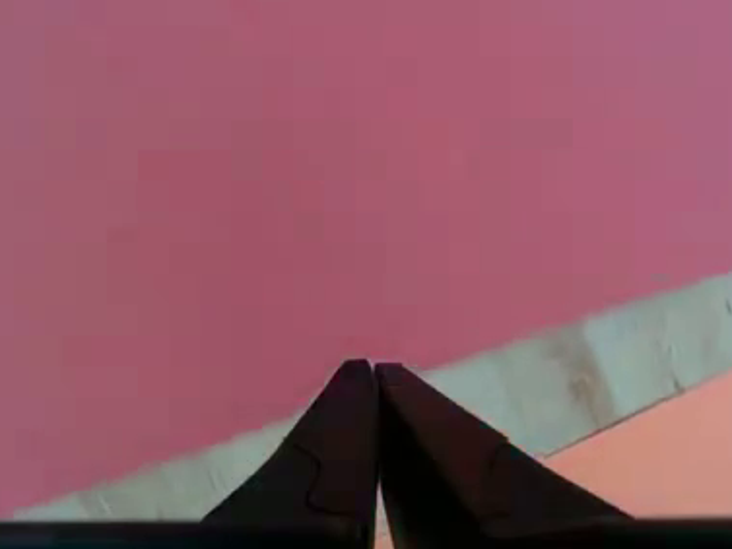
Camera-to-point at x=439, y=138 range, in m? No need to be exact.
Around 0.15 m.

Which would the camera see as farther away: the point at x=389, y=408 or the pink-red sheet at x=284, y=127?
Looks like the pink-red sheet at x=284, y=127.

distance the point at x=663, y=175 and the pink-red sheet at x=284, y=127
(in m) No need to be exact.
It's about 0.10 m.

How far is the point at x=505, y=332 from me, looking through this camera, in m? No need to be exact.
0.16 m, roughly.

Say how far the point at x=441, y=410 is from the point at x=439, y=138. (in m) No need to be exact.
It's about 0.09 m.

